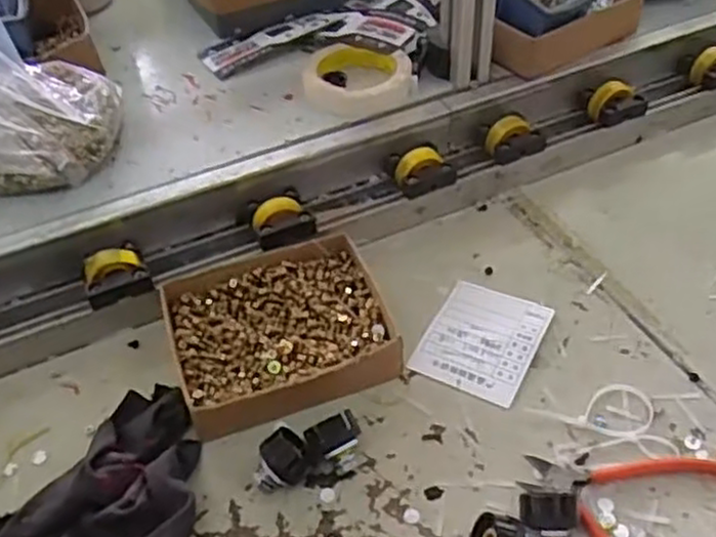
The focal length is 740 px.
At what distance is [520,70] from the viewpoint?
2.420ft

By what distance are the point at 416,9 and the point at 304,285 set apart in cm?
35.2

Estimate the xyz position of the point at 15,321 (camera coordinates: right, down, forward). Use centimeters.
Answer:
(-28.6, 4.4, 62.5)

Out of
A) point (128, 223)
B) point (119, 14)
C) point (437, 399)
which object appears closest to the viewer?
point (437, 399)

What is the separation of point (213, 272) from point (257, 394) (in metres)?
0.136

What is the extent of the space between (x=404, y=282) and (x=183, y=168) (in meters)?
0.223

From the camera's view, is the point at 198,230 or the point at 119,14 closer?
the point at 198,230

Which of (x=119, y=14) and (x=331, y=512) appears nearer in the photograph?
(x=331, y=512)

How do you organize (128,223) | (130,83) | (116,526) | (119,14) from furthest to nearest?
(119,14)
(130,83)
(128,223)
(116,526)

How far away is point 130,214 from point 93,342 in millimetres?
113

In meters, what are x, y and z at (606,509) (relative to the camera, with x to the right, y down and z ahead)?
(0.171, 0.165, 0.508)

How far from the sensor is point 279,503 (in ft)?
1.739

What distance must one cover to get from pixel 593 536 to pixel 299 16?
628 mm

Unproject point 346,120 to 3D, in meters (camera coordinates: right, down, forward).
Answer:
(-0.011, -0.142, 0.715)

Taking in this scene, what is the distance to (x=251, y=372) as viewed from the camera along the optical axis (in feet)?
1.905

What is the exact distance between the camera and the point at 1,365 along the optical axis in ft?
2.022

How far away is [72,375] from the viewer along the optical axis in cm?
61.4

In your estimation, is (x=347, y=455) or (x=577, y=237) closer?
(x=347, y=455)

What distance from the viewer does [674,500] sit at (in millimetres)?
511

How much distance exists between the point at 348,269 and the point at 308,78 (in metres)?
0.222

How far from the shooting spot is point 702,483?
0.517 meters

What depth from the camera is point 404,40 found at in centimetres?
76.4

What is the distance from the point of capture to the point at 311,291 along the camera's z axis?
62.9cm
